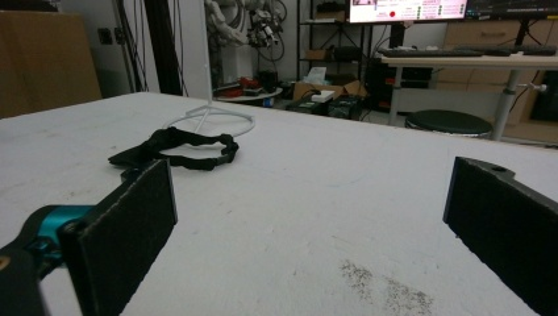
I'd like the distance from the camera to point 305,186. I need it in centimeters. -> 26.6 cm
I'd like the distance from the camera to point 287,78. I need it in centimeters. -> 365.3 cm
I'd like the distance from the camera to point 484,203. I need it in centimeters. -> 7.6 cm
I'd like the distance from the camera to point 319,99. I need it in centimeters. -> 177.1 cm
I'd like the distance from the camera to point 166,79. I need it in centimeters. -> 135.8 cm
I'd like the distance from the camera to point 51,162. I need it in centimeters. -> 32.4 cm
